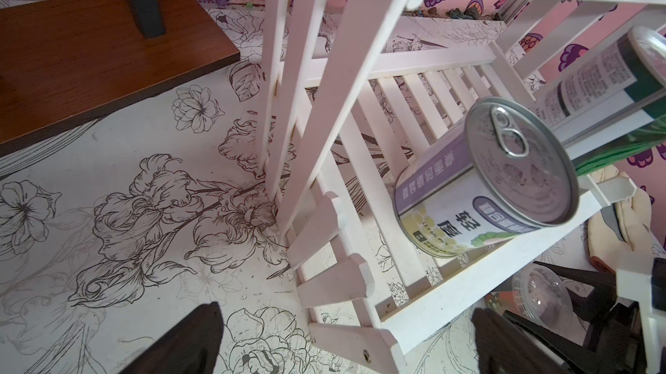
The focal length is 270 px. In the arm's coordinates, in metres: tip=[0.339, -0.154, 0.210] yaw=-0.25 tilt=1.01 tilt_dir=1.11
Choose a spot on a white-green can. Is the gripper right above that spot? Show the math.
White-green can: at (485, 193)
Where the gripper would land: (283, 326)
Offset right in the picture: about 0.068 m
Offset up in the picture: about 0.052 m
Picture right, in the arm's axes = (cos(yaw), sin(yaw)) = (cos(-0.25), sin(-0.25)) = (0.969, -0.247)
Picture up, in the arm's axes = (-sin(yaw), cos(yaw)) = (0.247, 0.969)
Move = offset right * picture right + offset up * picture up = 0.068 * (0.969, -0.247) + 0.052 * (0.247, 0.969) = (0.079, 0.034) m
New position = tip + move = (0.339, -0.154) + (0.079, 0.034) = (0.418, -0.120) m
Distance to move = sqrt(0.079^2 + 0.034^2) = 0.086 m
Lined up (within 0.02 m)? 0.086 >= 0.02, so no
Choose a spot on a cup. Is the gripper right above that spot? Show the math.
Cup: at (541, 294)
Where the gripper would land: (283, 326)
Offset right in the picture: about 0.277 m
Offset up in the picture: about 0.027 m
Picture right, in the arm's axes = (cos(yaw), sin(yaw)) = (cos(-0.25), sin(-0.25)) = (0.969, -0.247)
Picture up, in the arm's axes = (-sin(yaw), cos(yaw)) = (0.247, 0.969)
Move = offset right * picture right + offset up * picture up = 0.277 * (0.969, -0.247) + 0.027 * (0.247, 0.969) = (0.275, -0.042) m
New position = tip + move = (0.339, -0.154) + (0.275, -0.042) = (0.614, -0.196) m
Distance to move = sqrt(0.275^2 + (-0.042)^2) = 0.278 m
Lined up (within 0.02 m)? 0.278 >= 0.02, so no
